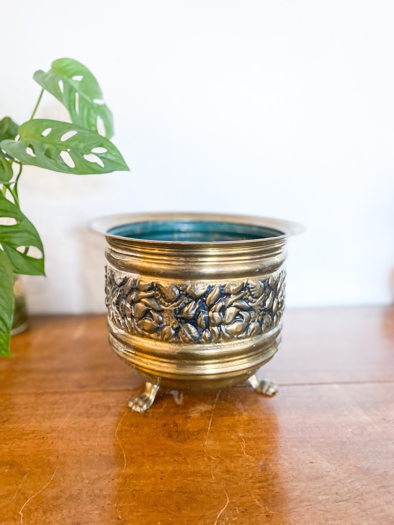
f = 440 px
To fit around the floral brass planter at (x=195, y=296), the fingers should spread 21 cm.
The estimate for the length of the claw foot at (x=143, y=398) is 4 cm.
Physically, the planter rim at (x=194, y=216) is about 25 cm in length.
